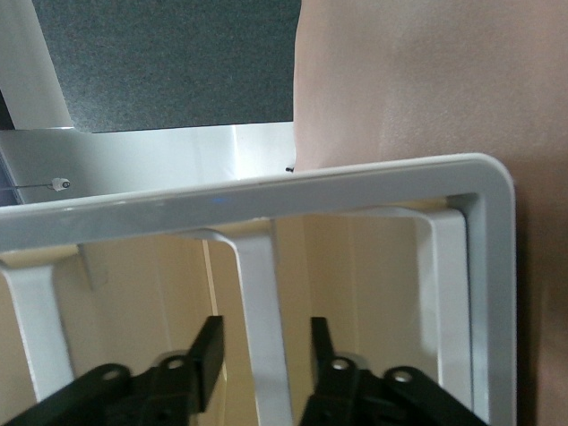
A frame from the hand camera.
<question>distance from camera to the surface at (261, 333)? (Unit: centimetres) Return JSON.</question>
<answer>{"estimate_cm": 11.3}</answer>
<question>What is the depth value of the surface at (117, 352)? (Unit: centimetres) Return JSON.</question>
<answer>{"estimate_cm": 13.8}</answer>
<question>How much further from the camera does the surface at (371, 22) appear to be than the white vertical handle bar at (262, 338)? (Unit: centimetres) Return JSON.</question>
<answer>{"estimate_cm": 12.0}</answer>
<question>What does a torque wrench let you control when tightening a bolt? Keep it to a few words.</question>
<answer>How tightly it's turned</answer>
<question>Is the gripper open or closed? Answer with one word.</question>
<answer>Open</answer>
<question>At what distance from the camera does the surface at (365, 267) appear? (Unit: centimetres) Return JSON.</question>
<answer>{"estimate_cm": 18.2}</answer>
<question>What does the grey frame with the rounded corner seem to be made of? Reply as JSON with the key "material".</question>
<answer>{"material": "plastic"}</answer>
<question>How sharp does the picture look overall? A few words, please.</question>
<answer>Slightly soft and grainy</answer>
